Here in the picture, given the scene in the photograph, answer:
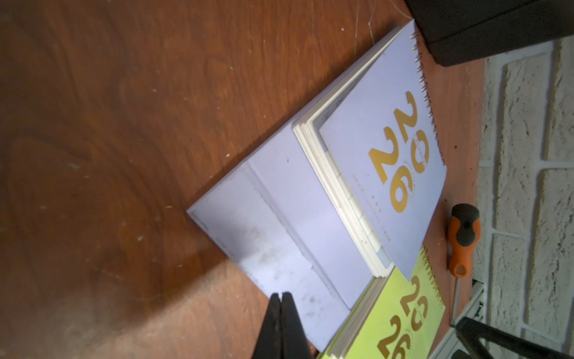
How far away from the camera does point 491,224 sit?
1.169 ft

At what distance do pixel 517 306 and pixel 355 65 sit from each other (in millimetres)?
505

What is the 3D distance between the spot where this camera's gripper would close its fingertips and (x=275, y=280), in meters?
0.042

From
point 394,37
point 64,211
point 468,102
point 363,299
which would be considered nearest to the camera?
point 64,211

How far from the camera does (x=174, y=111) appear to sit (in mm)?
97

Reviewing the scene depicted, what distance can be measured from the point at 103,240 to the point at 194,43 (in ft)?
0.311

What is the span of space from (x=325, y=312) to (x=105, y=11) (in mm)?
211

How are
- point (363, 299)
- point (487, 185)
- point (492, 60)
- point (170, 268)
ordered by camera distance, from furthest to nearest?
point (487, 185), point (492, 60), point (363, 299), point (170, 268)

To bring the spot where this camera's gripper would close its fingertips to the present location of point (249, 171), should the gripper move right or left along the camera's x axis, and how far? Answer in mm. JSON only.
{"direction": "left", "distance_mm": 20}

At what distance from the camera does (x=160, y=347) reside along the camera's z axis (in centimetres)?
10.4

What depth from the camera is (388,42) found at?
15.4 cm

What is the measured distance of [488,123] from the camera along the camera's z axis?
0.335 m

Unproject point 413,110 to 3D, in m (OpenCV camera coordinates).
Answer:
(0.116, -0.059, 0.179)

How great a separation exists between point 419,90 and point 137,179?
225mm

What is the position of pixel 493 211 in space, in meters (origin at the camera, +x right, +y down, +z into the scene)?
(0.367, 0.050, 0.350)

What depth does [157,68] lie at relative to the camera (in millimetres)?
92

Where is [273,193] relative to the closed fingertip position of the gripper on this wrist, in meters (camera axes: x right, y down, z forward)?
(-0.007, -0.043, 0.032)

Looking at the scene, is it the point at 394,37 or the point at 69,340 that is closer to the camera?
the point at 69,340

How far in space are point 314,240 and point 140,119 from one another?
12.5cm

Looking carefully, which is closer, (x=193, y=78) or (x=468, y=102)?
(x=193, y=78)

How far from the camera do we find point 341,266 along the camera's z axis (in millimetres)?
167

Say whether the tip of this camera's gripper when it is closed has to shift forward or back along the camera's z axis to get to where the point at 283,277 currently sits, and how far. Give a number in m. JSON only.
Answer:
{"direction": "forward", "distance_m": 0.043}

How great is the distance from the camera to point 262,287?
5.15 inches

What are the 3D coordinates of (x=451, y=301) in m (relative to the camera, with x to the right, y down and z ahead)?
(0.265, 0.178, 0.315)

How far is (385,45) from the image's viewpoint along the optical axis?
0.500 feet

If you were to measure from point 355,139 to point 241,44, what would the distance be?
0.089 meters

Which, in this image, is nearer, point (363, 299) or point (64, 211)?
point (64, 211)
